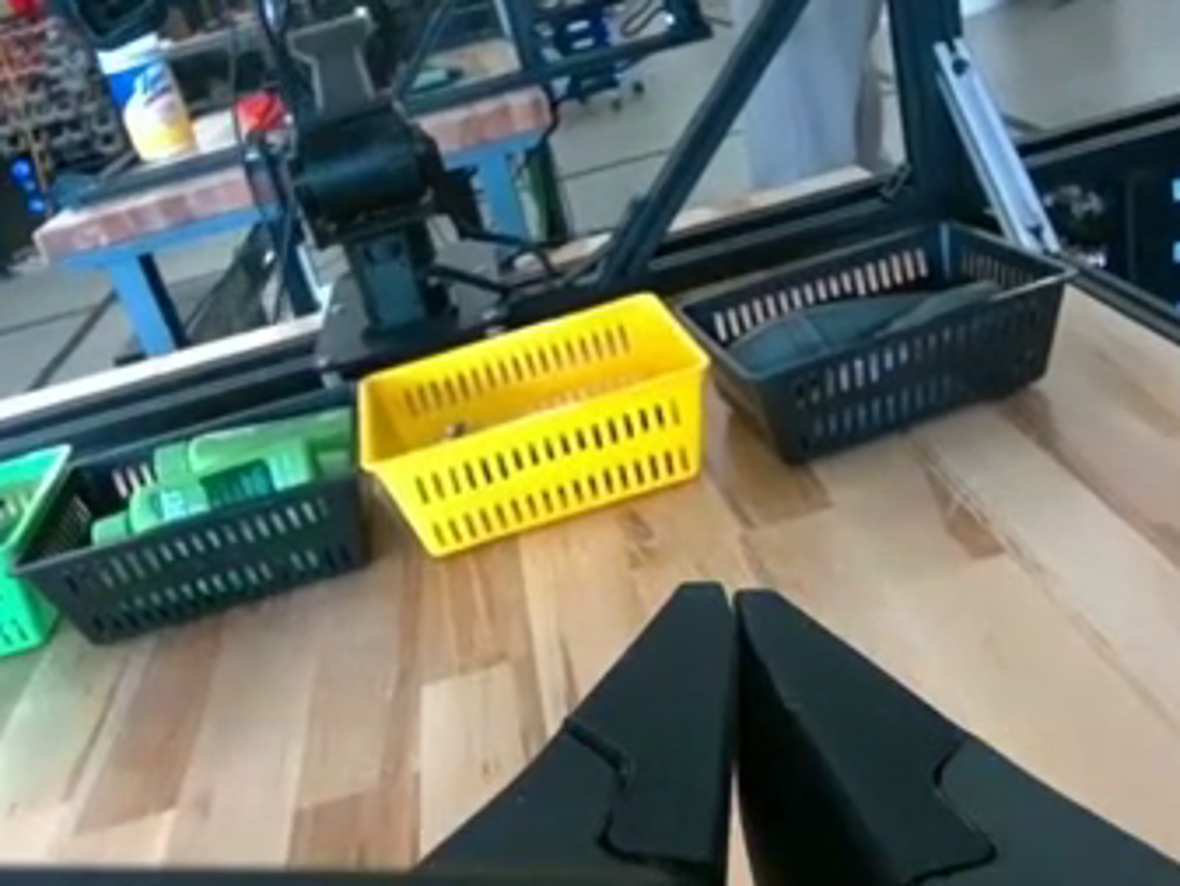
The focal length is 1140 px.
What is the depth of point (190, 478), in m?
0.482
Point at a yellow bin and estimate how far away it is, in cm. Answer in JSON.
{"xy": [526, 428], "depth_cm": 47.8}
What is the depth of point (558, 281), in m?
0.758
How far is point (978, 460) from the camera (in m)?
0.478
